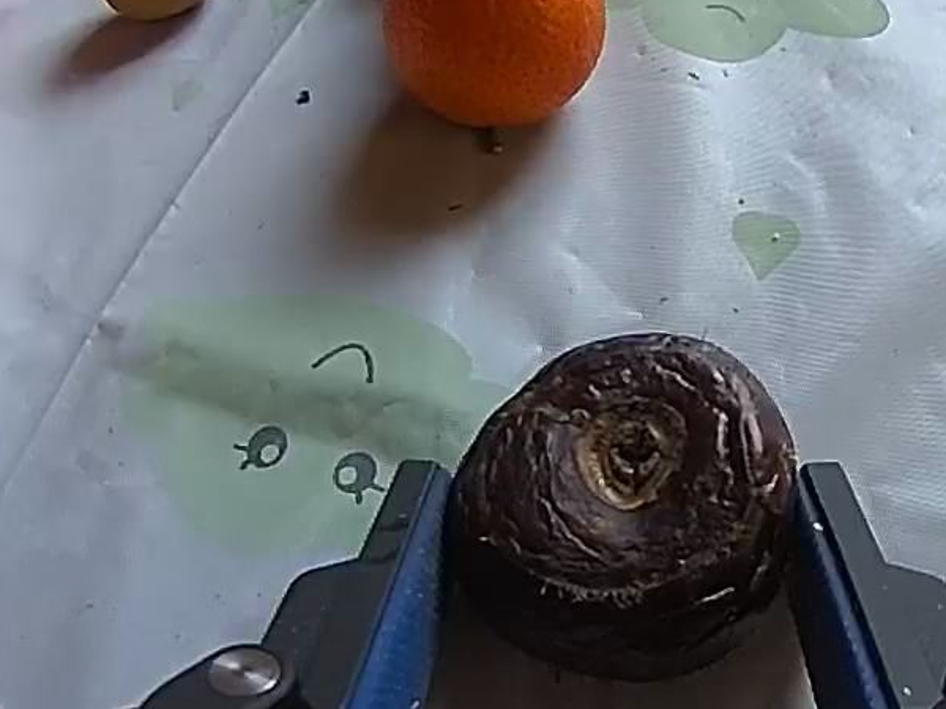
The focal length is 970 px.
If the arm reached for the image centre instead of the dark wrinkled root, which way would it be off from the dark wrinkled root, left or right?
A) right B) left
Answer:
B)
Of the two sideways gaps around the dark wrinkled root, is the gap to the left border the smaller one?
A) yes B) no
Answer:
B)
